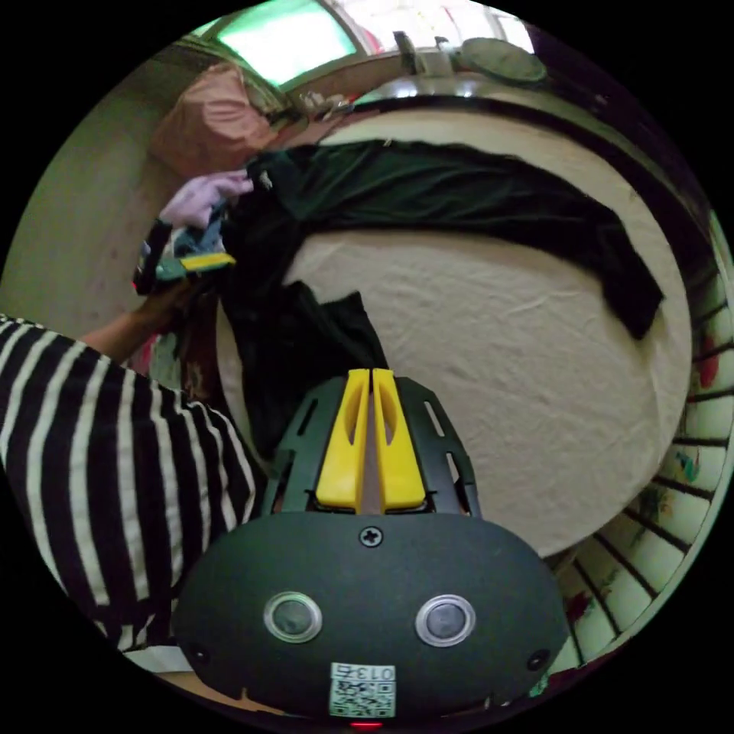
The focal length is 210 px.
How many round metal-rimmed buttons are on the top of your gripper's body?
There are two round metal-rimmed buttons.
What distance is the cream bed at <497, 344> from the camera at? Give it in cm. Tell me briefly.
It's 23.4 cm away.
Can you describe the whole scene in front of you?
A dark garment is spread out on a cream, cloth-covered surface, with a gripper with yellow jaws in the foreground. A person in black and white stripes is on the left, near a second device with a yellow part and a light purple cloth. Bright windows are at the top, and a pale panelled surface with dark lines runs along the right.
At what distance from the camera does the surface at <522, 469> appear? Give it in cm. Tell me briefly.
20.3 cm from the camera.
the depth at the surface at <442, 219>? Give it in cm. Tell me briefly.
It's roughly 27.4 cm from the lens.
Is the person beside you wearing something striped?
Yes, it's striped.
